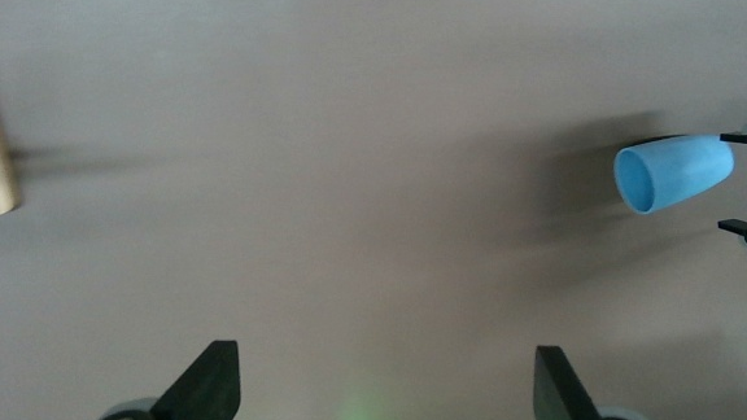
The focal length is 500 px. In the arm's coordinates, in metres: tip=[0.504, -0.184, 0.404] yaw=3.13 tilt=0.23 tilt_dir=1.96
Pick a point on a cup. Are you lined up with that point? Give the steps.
Cup: at (671, 174)
Spot straight below the gripper: (374, 130)
Error right in the picture ≈ 0.298 m
Error up in the picture ≈ -0.040 m
Picture right, in the arm's axes = (cos(yaw), sin(yaw)) = (cos(3.13), sin(3.13)) = (-1.000, 0.012)
Picture up, in the arm's axes = (-sin(yaw), cos(yaw)) = (-0.012, -1.000)
Move = error right × picture right + error up × picture up = 0.298 × (-1.000, 0.012) + (-0.040) × (-0.012, -1.000) = (-0.298, 0.044) m
New position = tip + move = (0.504, -0.184) + (-0.298, 0.044) = (0.206, -0.140) m
Length of the move = √((-0.298)² + 0.044²) = 0.301 m
Lined up (within 0.02 m)? 0.301 ≥ 0.02, so no
